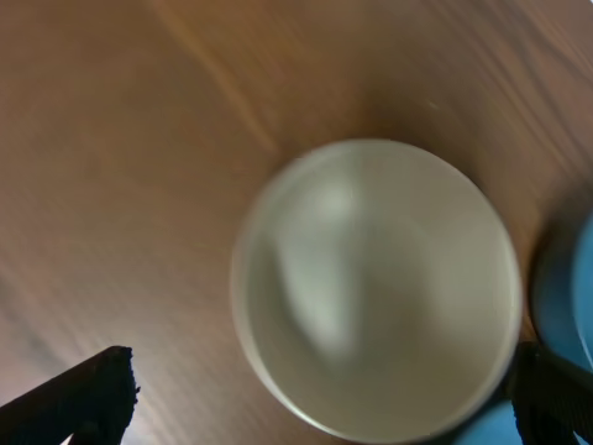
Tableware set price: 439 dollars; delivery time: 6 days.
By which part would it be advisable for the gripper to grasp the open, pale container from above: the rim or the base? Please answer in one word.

Rim

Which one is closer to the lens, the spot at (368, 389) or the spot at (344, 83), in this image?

the spot at (368, 389)

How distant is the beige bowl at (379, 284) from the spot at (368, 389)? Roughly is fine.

7 cm

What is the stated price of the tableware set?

439 dollars

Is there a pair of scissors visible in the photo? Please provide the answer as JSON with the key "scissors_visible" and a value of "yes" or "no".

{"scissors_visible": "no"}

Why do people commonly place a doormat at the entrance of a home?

A doormat allows people to wipe dirt and moisture from their shoes before entering.

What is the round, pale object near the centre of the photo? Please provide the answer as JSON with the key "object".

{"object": "bowl"}

